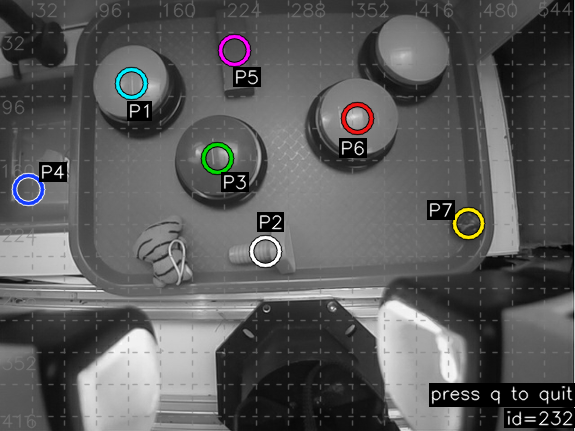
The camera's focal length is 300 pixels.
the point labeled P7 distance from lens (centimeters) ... 28
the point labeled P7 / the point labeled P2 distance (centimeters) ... 20
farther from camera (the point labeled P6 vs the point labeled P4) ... point labeled P4
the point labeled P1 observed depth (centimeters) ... 27
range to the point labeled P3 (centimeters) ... 27
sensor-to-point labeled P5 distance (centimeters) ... 29
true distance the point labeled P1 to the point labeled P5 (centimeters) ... 11
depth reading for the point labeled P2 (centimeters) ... 27
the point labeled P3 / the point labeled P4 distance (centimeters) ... 23
